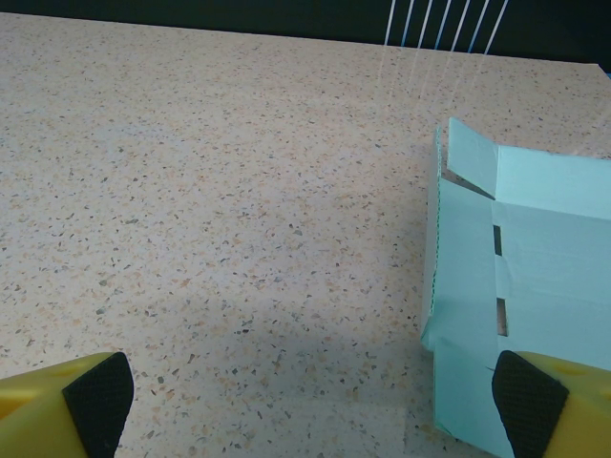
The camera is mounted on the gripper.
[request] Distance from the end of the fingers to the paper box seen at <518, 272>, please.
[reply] The straight-line distance between the gripper tips and the paper box is 167 mm.
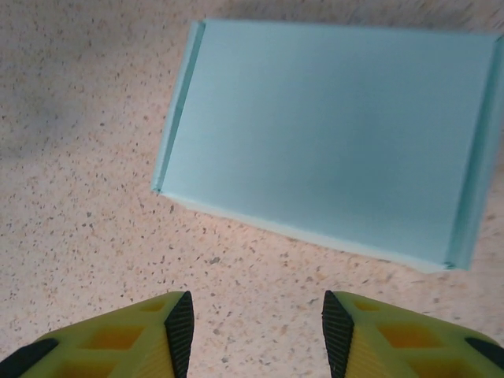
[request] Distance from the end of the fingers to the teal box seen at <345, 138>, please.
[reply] The straight-line distance between the gripper tips and the teal box is 86 mm.
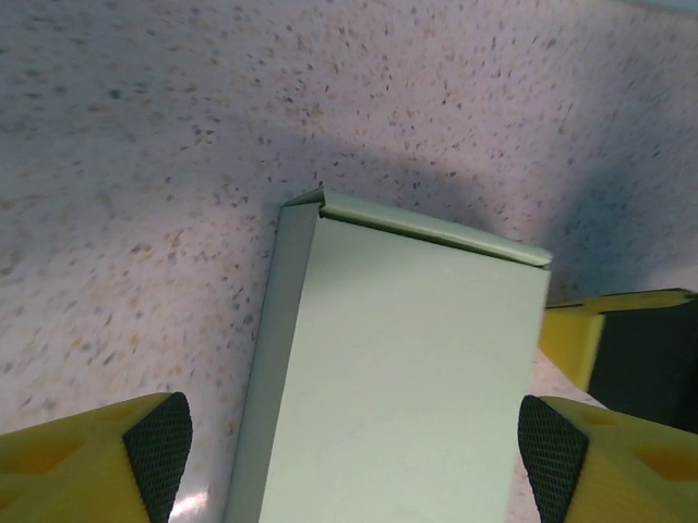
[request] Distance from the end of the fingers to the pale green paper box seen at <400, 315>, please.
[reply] The straight-line distance between the gripper tips and the pale green paper box is 57 mm.
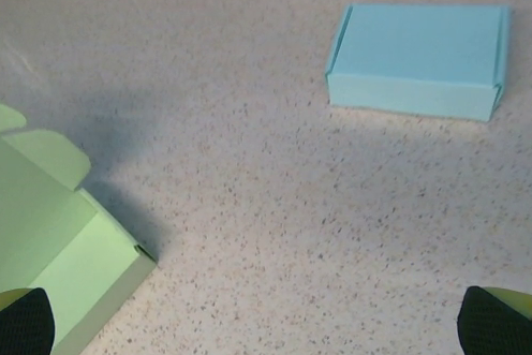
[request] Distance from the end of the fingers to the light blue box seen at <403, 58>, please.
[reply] The straight-line distance between the gripper tips and the light blue box seen at <403, 58> is 352 mm.
